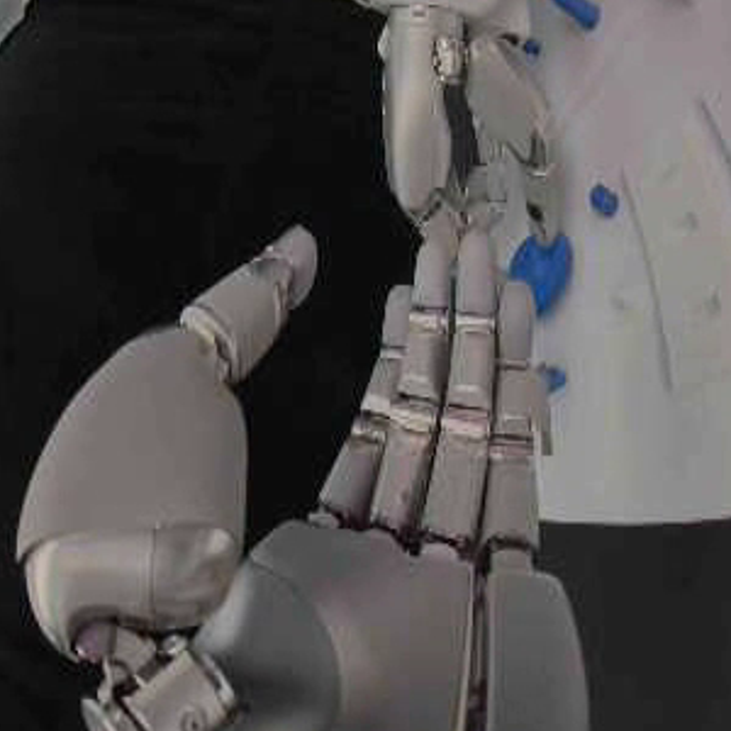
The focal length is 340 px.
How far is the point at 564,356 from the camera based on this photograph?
0.760 feet

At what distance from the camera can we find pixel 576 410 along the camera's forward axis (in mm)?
216

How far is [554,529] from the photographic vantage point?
0.22 metres

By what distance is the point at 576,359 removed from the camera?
219mm

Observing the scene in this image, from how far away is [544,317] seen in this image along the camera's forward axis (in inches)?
10.03

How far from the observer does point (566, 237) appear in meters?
0.23
